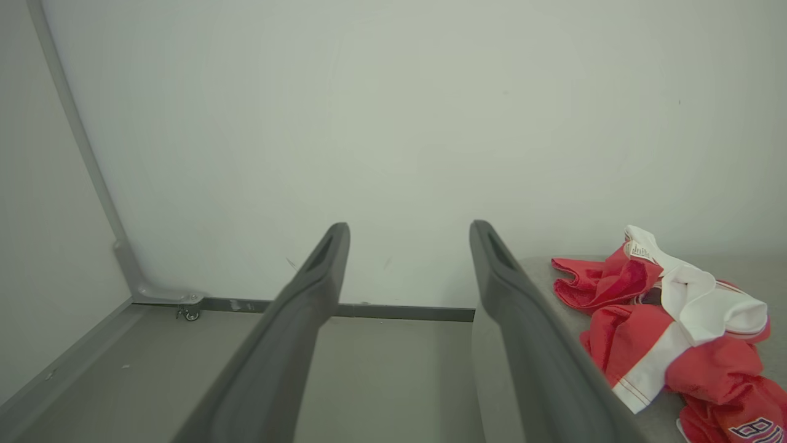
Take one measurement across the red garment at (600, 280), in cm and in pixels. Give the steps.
Real size ≈ 13.5 cm
Edges: (555, 290), (662, 268)
Size in pixels = √((662 − 555)² + (290 − 268)²) = 109 px
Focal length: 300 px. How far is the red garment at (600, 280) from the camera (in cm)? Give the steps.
Depth = focal length × real size / size in pixels = 300 × 13.5 / 109 = 37.2 cm
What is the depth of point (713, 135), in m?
0.60
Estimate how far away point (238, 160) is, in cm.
74.8
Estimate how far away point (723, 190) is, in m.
0.65
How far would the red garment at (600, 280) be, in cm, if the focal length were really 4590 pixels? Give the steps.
Depth = focal length × real size / size in pixels = 4590 × 13.5 / 109 = 568.5 cm
